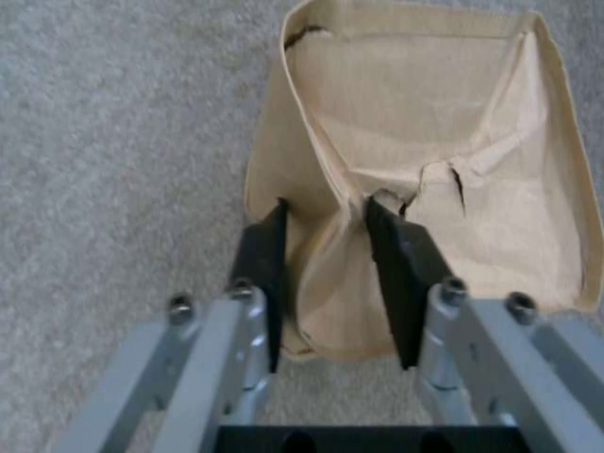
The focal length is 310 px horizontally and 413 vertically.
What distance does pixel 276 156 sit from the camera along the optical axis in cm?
13.5

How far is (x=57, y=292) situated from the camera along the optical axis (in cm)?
13.9

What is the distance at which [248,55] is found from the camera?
17.0 cm

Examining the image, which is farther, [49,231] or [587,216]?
[587,216]

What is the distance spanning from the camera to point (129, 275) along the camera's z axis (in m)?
0.15

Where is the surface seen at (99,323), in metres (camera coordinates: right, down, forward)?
(-0.095, 0.034, 0.143)

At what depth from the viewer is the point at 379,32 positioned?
0.526ft

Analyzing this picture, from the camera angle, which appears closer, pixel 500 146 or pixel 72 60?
pixel 72 60

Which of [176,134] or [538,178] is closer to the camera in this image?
[176,134]

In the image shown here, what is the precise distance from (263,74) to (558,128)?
190mm

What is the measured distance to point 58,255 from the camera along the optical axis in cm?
14.0

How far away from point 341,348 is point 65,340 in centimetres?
12.6

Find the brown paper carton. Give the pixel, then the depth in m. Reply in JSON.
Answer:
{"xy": [428, 145], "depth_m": 0.169}

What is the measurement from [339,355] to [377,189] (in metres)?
0.07

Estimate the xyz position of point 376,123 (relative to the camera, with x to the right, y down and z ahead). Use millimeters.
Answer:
(39, -41, 161)

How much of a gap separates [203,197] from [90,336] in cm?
7.1

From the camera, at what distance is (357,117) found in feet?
0.52

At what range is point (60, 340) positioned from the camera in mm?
138
